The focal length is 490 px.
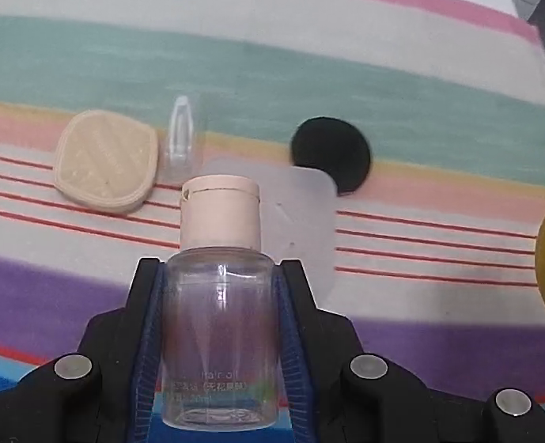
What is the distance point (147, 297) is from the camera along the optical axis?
0.099m

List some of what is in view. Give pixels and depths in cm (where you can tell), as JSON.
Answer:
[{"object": "pink cap", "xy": [220, 214], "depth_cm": 11.4}, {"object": "small clear case", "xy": [179, 137]}, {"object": "beige powder puff", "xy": [107, 159], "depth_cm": 27.1}, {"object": "striped cloth", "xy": [77, 62], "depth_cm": 31.3}]

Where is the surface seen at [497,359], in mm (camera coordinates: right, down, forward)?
(147, 93, 283)

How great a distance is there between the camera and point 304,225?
26.7 cm

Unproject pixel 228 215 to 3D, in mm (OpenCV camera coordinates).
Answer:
(-10, -1, 114)

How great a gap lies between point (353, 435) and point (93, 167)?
0.777 ft

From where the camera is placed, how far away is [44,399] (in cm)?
6.7

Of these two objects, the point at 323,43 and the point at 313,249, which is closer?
the point at 313,249

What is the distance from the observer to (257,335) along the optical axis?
10.9 centimetres

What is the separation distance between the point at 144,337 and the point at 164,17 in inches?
12.45

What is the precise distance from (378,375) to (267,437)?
0.622 feet

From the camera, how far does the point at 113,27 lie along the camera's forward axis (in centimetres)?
33.0

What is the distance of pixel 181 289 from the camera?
0.109m

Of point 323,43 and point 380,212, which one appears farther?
point 323,43

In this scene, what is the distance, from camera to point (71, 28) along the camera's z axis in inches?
12.74

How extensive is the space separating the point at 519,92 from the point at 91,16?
1.203 feet

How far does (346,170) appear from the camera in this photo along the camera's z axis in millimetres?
303
